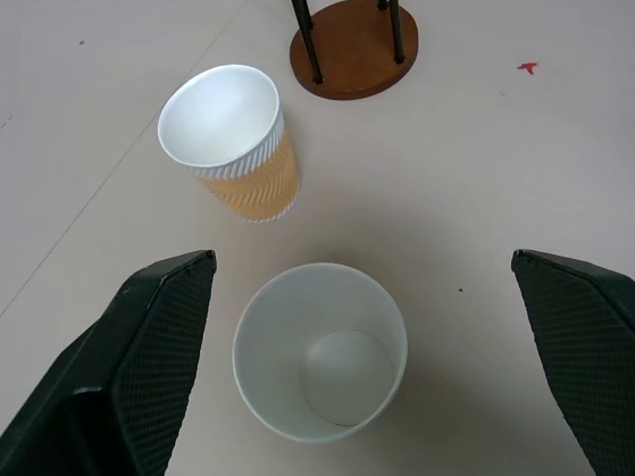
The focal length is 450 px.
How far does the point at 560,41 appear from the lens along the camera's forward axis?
0.325 m

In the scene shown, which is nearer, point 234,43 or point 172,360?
point 172,360

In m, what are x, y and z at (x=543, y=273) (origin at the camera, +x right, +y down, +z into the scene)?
(0.046, 0.007, 0.092)

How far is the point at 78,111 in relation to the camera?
16.36 inches

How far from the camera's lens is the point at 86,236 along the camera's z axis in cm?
35.1

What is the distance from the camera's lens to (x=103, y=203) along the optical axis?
1.184 feet

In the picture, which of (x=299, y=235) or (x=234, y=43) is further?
(x=234, y=43)

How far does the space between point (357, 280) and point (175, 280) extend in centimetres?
12.5

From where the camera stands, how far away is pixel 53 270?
0.345 meters

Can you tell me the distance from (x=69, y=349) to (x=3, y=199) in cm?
40.9

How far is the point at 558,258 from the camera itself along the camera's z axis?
3.64 inches

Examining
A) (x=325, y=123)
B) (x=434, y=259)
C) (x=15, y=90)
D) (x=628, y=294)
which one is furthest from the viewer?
(x=15, y=90)

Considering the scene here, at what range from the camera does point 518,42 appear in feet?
1.093

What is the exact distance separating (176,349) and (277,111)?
19.2 centimetres

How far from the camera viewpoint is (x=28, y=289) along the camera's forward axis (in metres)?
0.343

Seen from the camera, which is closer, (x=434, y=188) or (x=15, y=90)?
(x=434, y=188)

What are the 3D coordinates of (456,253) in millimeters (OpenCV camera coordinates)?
(86, 10, 280)

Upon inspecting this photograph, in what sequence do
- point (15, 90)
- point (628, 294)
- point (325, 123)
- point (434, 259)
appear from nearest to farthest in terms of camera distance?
point (628, 294), point (434, 259), point (325, 123), point (15, 90)

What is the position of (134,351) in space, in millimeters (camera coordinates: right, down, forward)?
(-26, 16, 63)

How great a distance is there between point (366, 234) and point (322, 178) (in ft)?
0.184

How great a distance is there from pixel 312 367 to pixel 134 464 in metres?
0.212

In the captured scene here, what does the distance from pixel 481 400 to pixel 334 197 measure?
15.9 centimetres

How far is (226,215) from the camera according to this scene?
33.0 cm
